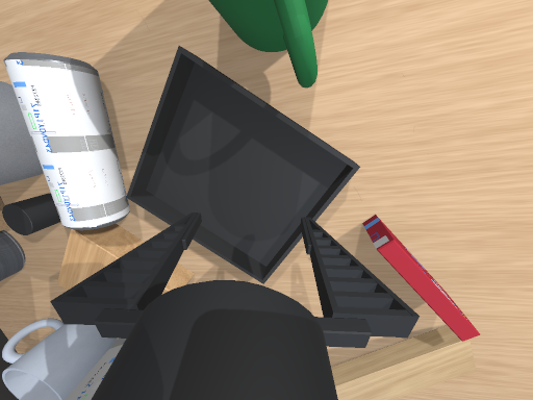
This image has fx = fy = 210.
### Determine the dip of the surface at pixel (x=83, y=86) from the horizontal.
about 81°

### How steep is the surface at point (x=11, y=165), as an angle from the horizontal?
about 87°

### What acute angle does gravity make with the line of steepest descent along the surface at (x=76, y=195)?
about 62°

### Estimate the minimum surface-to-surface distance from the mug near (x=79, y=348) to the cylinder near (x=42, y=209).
about 5.6 inches

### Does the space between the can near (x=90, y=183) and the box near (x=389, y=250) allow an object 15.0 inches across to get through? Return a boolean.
false

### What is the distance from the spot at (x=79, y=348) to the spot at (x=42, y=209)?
about 7.1 inches

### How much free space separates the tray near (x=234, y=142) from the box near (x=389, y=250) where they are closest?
about 1.6 inches

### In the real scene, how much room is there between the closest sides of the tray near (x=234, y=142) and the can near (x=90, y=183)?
about 0.3 inches

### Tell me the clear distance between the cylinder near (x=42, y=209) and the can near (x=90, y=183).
about 1.8 inches

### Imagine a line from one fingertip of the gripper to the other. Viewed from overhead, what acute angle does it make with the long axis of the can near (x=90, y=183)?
about 88°

